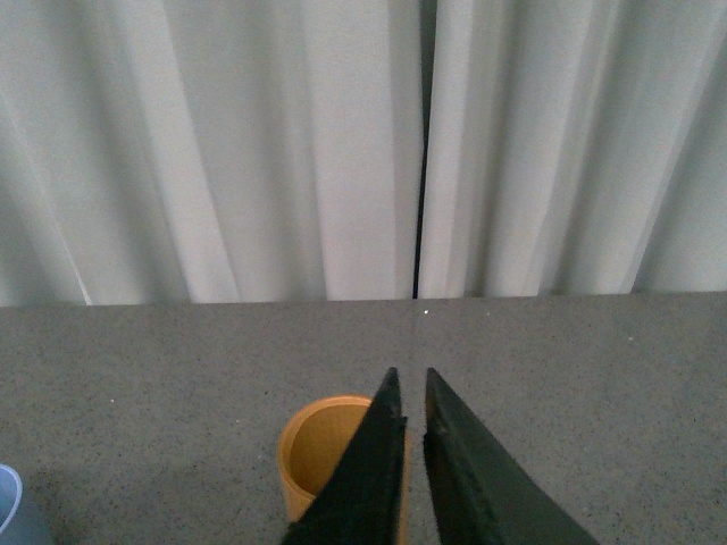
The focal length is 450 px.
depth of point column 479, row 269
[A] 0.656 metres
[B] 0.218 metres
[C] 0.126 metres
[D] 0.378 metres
[A]

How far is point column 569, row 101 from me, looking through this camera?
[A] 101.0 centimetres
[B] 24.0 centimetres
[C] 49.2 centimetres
[C]

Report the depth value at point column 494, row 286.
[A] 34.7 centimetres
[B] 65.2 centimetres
[B]

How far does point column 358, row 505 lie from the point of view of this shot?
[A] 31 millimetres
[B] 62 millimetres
[B]

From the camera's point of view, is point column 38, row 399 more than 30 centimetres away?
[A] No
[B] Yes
[B]

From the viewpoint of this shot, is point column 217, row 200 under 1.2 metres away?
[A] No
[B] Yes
[B]

